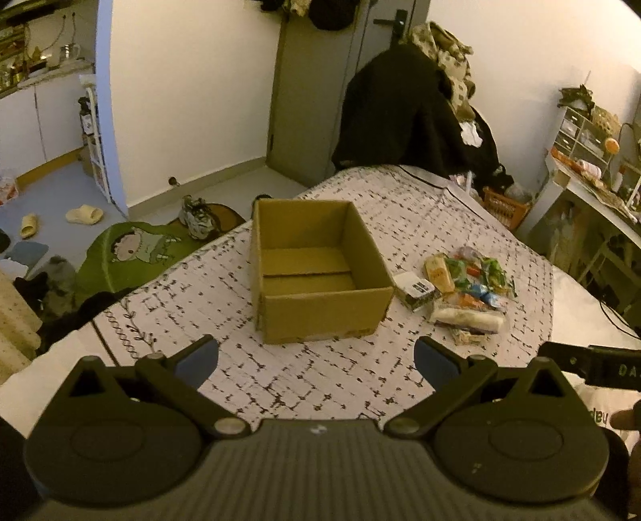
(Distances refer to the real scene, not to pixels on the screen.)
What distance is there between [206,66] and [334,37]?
2.046 ft

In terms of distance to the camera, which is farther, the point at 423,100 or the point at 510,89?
the point at 510,89

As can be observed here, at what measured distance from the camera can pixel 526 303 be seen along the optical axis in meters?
0.478

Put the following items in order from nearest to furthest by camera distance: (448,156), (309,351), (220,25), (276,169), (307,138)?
(309,351) → (448,156) → (220,25) → (307,138) → (276,169)

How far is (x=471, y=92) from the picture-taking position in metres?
0.762

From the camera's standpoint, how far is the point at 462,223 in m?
0.651

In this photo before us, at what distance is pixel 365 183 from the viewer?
0.709 m

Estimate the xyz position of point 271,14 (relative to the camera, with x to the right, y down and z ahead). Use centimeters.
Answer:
(-24.3, -131.8, 112.2)

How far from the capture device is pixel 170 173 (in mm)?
1285

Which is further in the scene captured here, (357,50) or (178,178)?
(178,178)

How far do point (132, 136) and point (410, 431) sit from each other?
1.396m

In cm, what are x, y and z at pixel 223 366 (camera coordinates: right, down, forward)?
(-11.8, 12.3, 34.6)

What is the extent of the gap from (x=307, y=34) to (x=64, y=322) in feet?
5.427

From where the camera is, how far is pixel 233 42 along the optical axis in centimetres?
110.1

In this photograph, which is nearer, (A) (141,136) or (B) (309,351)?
(B) (309,351)

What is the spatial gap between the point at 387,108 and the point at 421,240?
37.4 centimetres

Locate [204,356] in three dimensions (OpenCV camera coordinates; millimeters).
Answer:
(-47, 37, 114)

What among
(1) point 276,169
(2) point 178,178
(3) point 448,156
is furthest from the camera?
(1) point 276,169

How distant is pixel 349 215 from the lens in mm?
476

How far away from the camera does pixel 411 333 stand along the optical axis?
41.5 cm

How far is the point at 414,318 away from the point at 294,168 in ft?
4.689

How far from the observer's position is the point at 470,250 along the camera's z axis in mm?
534

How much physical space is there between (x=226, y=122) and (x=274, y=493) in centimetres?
163.2
